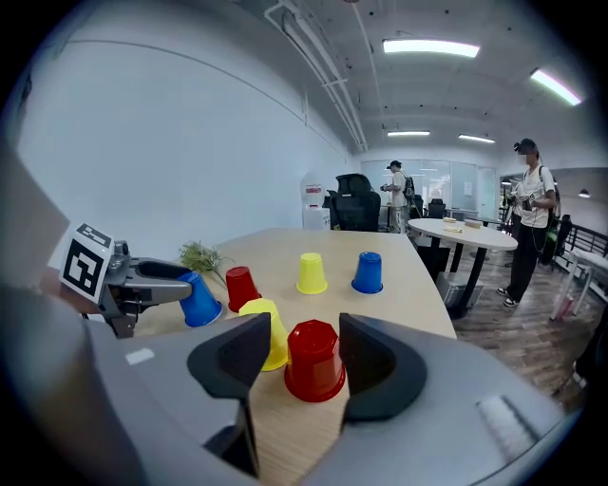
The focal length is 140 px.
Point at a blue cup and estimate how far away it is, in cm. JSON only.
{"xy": [368, 277], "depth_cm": 28.2}
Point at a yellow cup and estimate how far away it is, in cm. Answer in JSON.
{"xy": [311, 282], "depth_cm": 30.1}
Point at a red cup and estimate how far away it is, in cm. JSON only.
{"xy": [239, 282], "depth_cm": 25.1}
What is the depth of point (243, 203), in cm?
107.2
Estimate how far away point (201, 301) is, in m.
0.199
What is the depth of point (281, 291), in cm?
32.3
